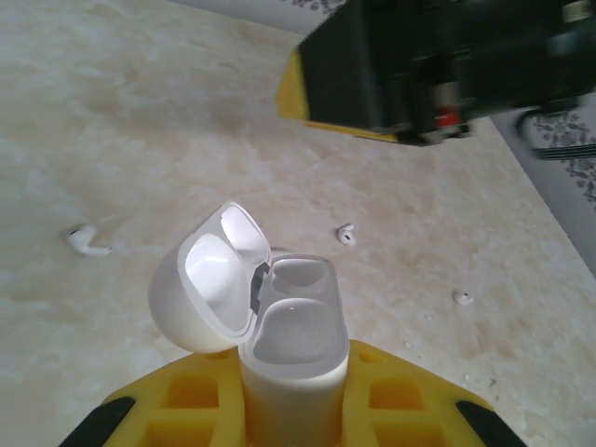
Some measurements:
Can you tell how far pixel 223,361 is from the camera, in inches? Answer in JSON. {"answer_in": 2.8}
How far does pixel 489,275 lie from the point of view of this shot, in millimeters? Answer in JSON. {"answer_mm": 510}
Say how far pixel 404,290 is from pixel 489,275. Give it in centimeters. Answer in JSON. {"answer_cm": 17.0}
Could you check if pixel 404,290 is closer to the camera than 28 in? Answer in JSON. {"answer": true}
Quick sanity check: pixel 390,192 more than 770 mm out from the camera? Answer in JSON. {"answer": false}
